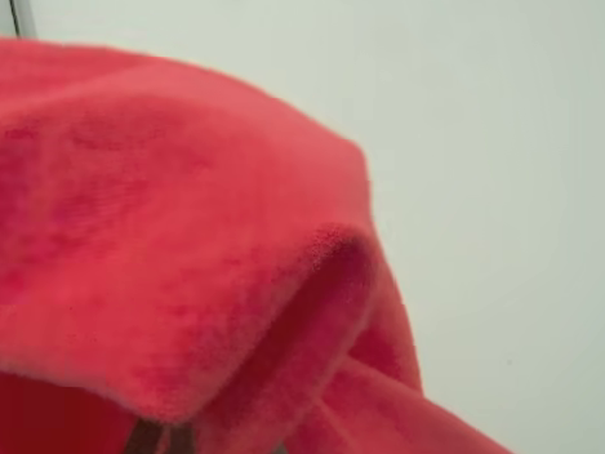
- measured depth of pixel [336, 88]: 60.4 centimeters.
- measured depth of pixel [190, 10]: 67.8 centimeters.
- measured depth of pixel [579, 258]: 51.1 centimeters.
